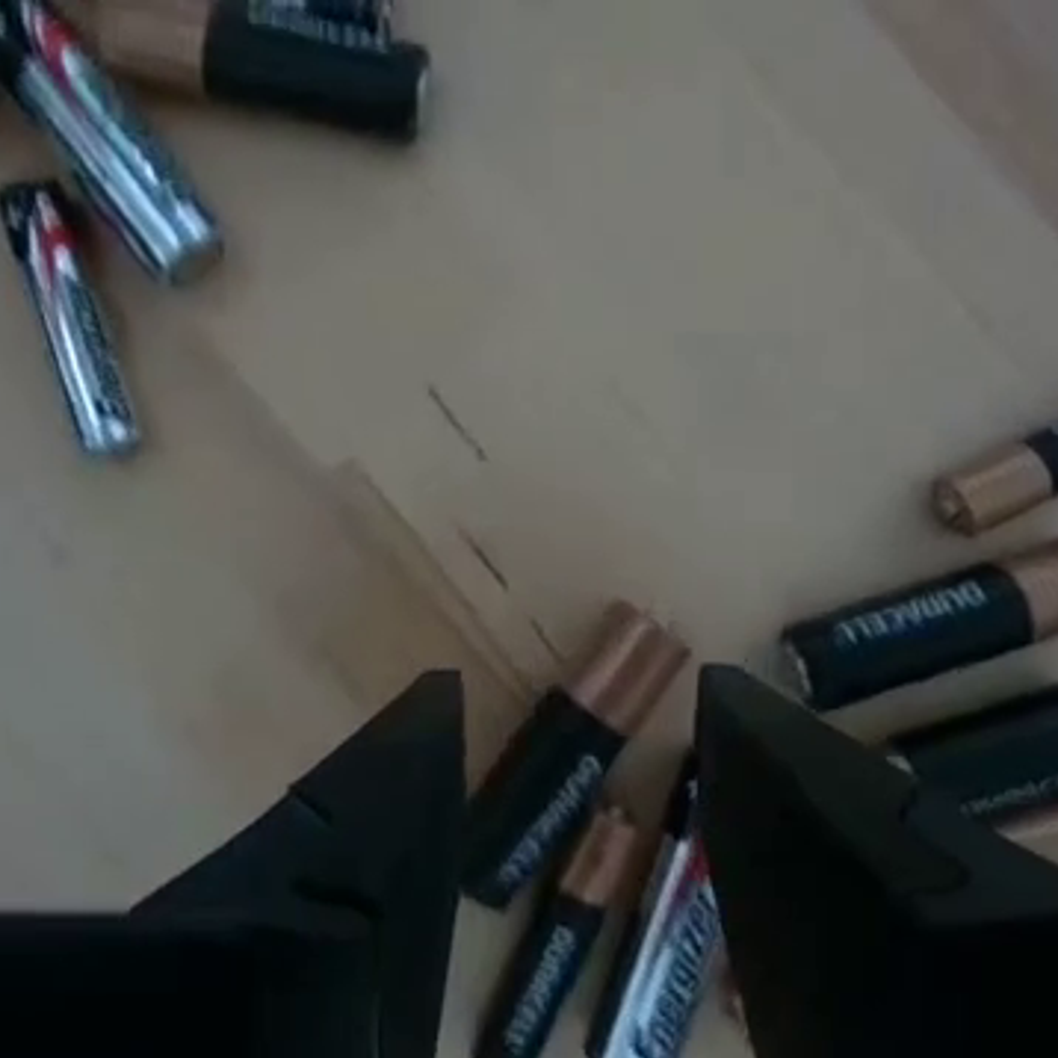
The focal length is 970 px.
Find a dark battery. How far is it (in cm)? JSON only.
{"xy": [36, 220], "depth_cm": 14.6}
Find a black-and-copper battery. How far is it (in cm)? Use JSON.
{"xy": [997, 607], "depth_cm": 13.9}
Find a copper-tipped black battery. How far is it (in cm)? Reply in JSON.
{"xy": [530, 808], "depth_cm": 14.2}
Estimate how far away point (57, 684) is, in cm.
15.3
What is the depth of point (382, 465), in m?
0.152
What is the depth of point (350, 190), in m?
0.153
